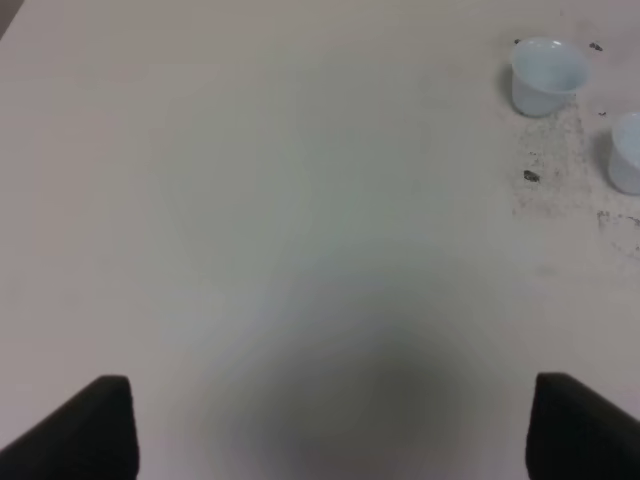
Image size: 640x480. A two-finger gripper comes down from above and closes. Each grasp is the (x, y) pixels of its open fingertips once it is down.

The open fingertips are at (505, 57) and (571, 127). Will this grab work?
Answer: Yes

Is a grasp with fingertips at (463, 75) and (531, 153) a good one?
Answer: No

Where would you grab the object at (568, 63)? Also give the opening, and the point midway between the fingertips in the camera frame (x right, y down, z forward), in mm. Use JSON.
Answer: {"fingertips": [[488, 70], [589, 109]], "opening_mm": 80, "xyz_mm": [161, -116, 462]}

